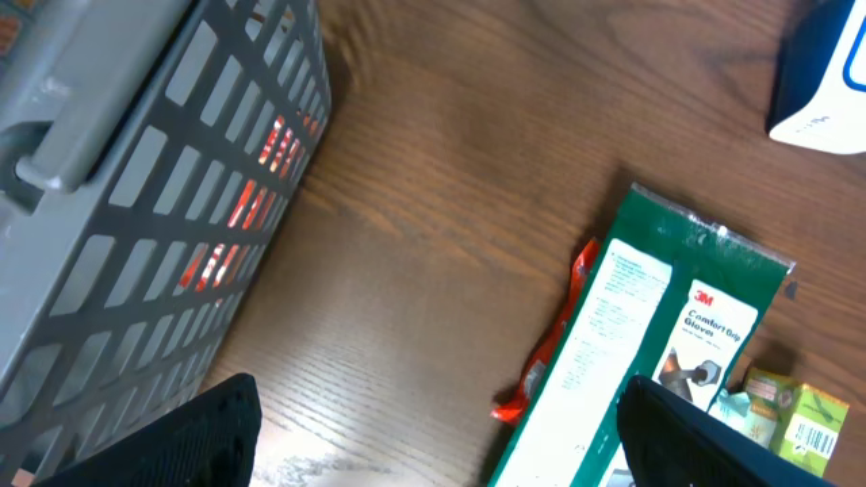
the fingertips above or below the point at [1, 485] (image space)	above
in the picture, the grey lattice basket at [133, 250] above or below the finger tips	above
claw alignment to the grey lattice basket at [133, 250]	left: 10.5 cm, then up: 0.3 cm
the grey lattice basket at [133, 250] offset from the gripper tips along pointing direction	6.4 cm
